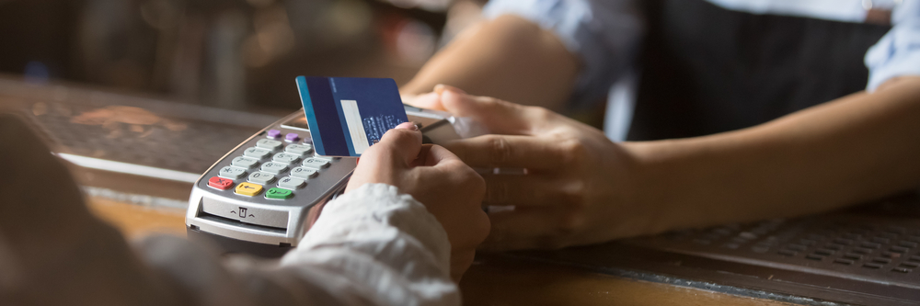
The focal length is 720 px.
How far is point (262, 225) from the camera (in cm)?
46.4
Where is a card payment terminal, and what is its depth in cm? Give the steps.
Pixel: (279, 187)
Opposite edges: (187, 227), (446, 113)
Size in pixels = sqrt((446 - 187)^2 + (227 - 113)^2) = 283 px
True size: about 19.0 cm
Depth = focal length * true size / size in pixels = 720 * 19.0 / 283 = 48.3 cm
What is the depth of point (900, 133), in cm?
74.9
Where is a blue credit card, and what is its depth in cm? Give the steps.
Pixel: (349, 112)
Opposite edges: (304, 111), (405, 110)
Size in pixels = sqrt((405 - 304)^2 + (111 - 110)^2) = 101 px
True size: about 7.6 cm
Depth = focal length * true size / size in pixels = 720 * 7.6 / 101 = 54.2 cm
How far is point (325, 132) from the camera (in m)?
0.52
